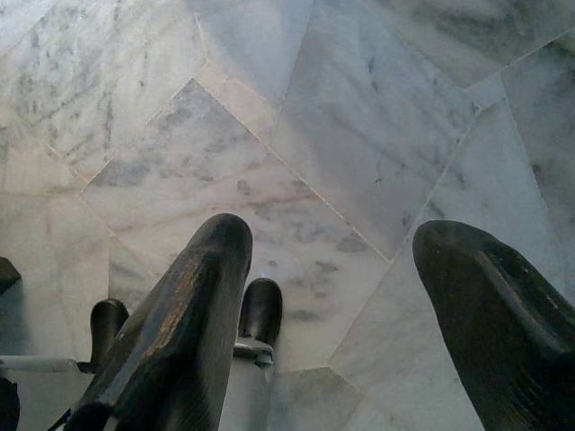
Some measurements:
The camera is 0.66 m above the floor.
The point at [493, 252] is 0.58 m above the floor.
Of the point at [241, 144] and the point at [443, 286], the point at [443, 286] is higher.
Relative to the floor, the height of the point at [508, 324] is 0.59 m.
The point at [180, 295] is 0.59 m above the floor.
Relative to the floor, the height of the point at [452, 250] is 0.57 m.
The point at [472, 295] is 0.58 m above the floor.
